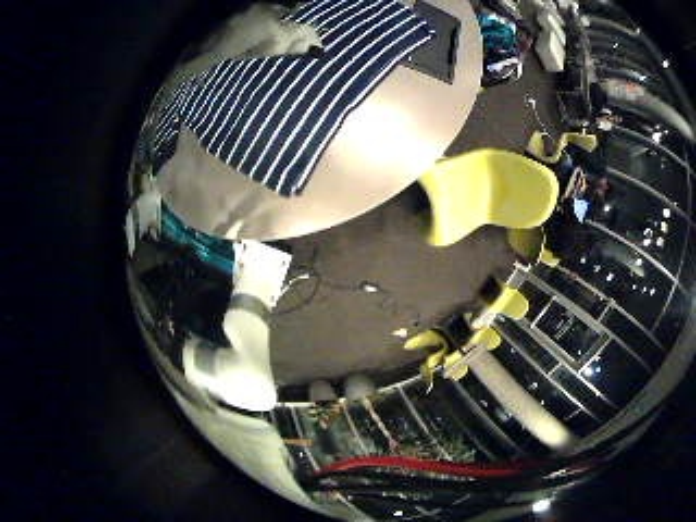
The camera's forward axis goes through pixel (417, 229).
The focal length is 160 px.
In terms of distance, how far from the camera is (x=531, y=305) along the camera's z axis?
4.359m

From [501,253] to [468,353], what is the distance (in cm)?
156.0

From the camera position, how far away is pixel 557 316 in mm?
3809

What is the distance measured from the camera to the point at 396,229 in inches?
51.30

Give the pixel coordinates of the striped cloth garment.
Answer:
(294, 98)

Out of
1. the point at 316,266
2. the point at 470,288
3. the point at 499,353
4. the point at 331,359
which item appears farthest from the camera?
the point at 499,353

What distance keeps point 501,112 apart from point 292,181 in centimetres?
185.2

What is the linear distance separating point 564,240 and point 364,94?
60.82 inches

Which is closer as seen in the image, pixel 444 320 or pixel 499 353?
pixel 444 320

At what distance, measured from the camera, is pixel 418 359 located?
281.4 cm

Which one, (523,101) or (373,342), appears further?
(373,342)

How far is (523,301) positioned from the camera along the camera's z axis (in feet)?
7.394

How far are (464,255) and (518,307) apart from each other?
1518 mm

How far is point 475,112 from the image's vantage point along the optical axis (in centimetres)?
117.1

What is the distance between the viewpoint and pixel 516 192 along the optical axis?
2.716ft

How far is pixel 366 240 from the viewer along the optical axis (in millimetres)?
1212

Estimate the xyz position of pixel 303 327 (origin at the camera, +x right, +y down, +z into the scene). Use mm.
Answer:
(-1111, 947, 1225)

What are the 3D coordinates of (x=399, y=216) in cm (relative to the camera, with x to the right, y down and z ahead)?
(-14.6, -10.5, 126.4)
